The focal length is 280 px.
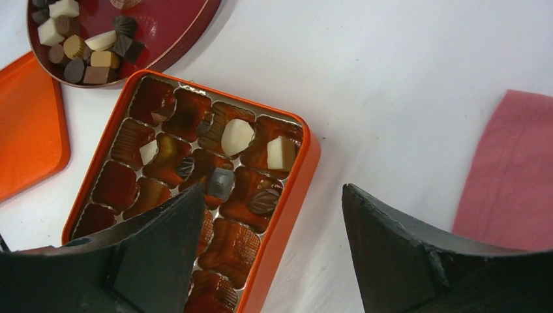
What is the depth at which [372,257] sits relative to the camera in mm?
102

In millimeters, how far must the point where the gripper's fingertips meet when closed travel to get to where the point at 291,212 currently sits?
82

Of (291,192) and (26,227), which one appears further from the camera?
(26,227)

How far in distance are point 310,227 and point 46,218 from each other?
0.323m

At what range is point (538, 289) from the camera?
1.67 inches

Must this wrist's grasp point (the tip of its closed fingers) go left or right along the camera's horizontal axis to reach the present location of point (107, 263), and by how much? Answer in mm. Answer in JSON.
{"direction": "left", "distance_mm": 36}

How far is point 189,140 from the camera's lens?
0.873 ft

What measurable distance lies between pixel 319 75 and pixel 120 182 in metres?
0.213

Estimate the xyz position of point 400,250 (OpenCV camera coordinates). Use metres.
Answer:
(0.036, 0.026, 0.080)

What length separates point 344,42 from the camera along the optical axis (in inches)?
10.37

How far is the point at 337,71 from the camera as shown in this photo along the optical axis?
0.261 m

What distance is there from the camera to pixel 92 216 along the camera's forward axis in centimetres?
25.6

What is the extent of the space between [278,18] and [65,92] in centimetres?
29.6

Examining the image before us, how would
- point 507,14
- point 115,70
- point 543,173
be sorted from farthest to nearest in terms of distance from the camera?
point 115,70
point 507,14
point 543,173

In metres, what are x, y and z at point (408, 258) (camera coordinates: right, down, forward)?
(0.036, 0.027, 0.075)

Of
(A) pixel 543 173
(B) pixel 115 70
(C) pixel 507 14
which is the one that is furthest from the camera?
(B) pixel 115 70

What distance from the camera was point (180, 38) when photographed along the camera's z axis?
28.9cm

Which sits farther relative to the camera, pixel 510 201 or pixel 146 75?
pixel 146 75

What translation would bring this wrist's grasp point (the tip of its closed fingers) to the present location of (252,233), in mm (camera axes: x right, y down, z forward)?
(-18, 48, 91)

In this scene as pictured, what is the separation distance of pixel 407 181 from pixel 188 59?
25.8 cm

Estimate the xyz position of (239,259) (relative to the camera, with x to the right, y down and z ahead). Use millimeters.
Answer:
(-31, 90, 248)

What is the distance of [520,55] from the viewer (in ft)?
0.715

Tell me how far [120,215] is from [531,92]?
13.73 inches

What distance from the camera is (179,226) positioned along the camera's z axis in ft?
0.354

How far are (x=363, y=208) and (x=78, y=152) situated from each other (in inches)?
14.18

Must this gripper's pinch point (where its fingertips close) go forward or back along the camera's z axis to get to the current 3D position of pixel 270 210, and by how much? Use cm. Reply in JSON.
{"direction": "forward", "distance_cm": 9.2}

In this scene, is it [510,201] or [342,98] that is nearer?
[510,201]
